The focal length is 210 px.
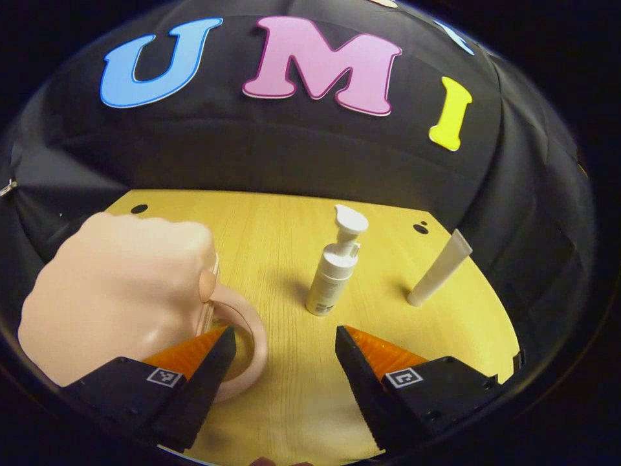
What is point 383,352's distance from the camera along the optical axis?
0.326ft

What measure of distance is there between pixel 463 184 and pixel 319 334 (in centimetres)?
76.9

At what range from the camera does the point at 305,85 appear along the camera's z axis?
35.3cm

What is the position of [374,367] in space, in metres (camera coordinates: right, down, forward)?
(0.036, 0.079, 0.083)

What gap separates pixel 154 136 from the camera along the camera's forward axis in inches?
14.56

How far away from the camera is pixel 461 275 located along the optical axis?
0.43 meters

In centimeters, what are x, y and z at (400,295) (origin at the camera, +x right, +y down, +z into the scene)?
(17.4, 13.3, 35.9)

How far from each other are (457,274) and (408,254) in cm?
16.0

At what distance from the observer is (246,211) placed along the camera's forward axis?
0.52 metres

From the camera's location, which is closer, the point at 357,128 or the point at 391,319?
the point at 391,319

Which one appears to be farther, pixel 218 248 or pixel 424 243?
pixel 424 243

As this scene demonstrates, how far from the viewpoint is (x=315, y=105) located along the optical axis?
15.77 inches

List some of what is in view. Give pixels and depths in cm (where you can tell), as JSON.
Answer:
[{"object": "wooden table", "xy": [275, 233], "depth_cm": 46.4}, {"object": "white pump bottle", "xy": [334, 270], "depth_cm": 23.4}, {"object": "white tube", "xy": [437, 270], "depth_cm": 29.0}, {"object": "closed pink suitcase", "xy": [119, 292]}]

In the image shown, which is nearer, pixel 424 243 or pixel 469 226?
pixel 424 243

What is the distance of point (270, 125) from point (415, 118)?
39.0 centimetres

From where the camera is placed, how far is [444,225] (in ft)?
2.51

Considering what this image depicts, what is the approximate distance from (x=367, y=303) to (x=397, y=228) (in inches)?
12.64

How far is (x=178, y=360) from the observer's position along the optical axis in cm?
7.5
